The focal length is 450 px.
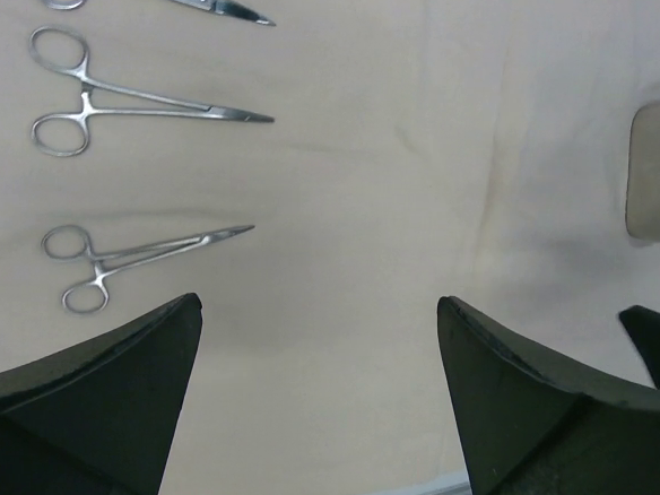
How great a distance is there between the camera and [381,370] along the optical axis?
0.38 metres

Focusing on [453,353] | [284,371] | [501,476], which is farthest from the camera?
[284,371]

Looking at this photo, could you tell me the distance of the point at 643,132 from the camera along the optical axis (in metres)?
0.45

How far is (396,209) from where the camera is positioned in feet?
1.17

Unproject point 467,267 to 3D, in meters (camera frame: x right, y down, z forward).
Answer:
(0.124, 0.018, 0.399)

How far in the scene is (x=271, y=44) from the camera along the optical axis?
292 millimetres

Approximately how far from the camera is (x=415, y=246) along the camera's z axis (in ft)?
1.22

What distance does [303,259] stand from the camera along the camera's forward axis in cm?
33.1

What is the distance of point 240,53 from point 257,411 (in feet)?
0.84

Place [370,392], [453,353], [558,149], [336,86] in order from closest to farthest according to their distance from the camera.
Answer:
[453,353]
[336,86]
[370,392]
[558,149]

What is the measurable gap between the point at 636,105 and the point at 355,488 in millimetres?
471

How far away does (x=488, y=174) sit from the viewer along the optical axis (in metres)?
0.39

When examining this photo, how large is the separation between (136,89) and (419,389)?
12.97 inches

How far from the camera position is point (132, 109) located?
10.50 inches

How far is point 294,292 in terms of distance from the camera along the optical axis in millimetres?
333

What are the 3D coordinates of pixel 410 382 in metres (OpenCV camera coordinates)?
(0.073, 0.122, 0.398)

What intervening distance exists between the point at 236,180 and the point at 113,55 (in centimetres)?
10.0

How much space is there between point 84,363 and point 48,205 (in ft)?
0.69

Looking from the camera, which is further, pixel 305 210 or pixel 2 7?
pixel 305 210

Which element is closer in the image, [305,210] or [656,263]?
[305,210]

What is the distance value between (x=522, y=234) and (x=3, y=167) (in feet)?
1.32

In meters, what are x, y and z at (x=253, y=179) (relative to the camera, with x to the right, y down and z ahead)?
(-0.052, -0.047, 0.305)

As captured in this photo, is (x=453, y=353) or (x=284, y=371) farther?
(x=284, y=371)
